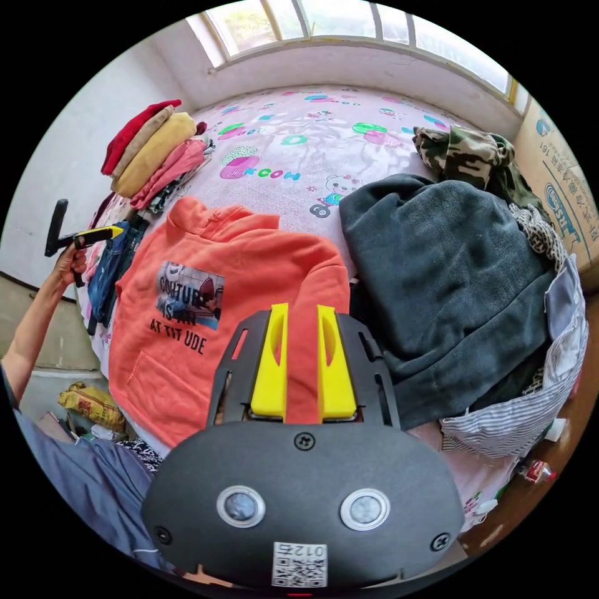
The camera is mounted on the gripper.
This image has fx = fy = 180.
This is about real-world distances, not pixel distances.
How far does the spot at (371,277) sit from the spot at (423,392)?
About 24.1cm.
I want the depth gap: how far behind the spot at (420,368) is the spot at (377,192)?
About 9.3cm.
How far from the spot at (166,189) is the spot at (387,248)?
About 86.6cm.
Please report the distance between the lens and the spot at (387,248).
About 31.6cm.
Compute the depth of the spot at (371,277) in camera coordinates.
About 30.6cm.
